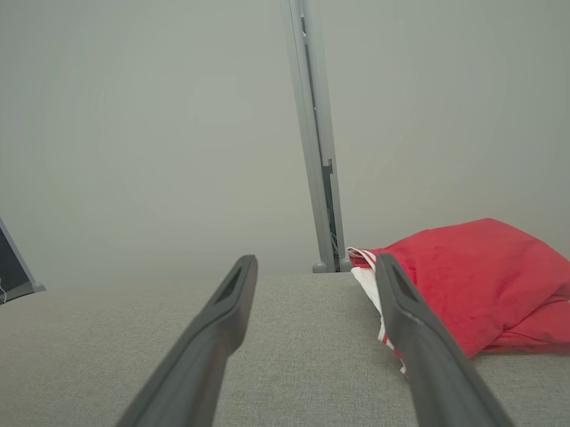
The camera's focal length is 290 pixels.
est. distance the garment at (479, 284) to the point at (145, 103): 30.7 inches
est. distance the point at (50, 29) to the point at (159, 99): 11.6 inches
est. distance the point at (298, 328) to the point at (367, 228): 17.2 inches
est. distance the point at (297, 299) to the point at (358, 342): 4.9 inches
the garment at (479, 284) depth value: 10.4 inches
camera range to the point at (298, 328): 12.5 inches
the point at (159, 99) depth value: 28.8 inches
